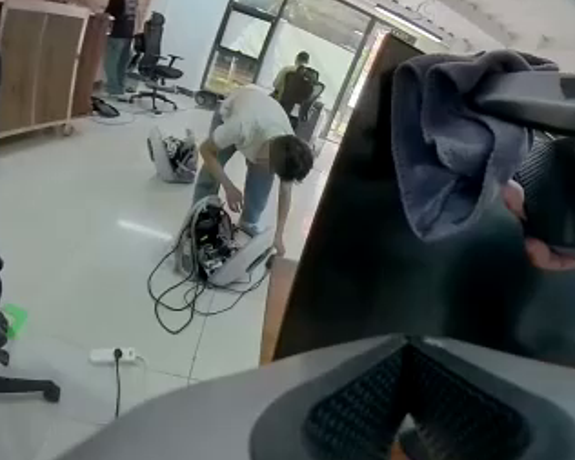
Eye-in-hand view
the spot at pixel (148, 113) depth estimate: 350 cm
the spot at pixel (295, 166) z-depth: 122 cm
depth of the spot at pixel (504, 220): 19 cm
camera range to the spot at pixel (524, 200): 13 cm
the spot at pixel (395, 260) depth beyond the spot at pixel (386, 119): 4 cm
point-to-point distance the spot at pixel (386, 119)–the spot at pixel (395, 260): 11 cm
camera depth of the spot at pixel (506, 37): 245 cm
